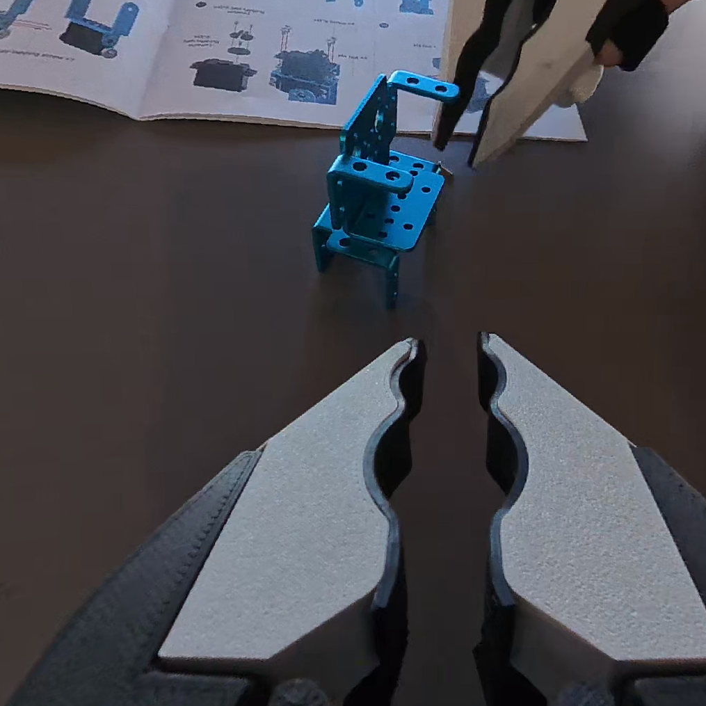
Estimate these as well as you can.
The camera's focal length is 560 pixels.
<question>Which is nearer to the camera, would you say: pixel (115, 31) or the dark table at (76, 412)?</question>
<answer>The dark table at (76, 412).</answer>
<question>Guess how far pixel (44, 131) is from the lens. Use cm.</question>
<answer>27.6cm.</answer>
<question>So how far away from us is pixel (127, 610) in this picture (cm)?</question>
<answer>7.4cm.</answer>
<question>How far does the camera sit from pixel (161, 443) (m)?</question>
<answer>0.186m.</answer>
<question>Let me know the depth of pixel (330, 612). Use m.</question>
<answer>0.068m.</answer>
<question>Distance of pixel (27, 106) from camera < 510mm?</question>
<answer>Yes.</answer>
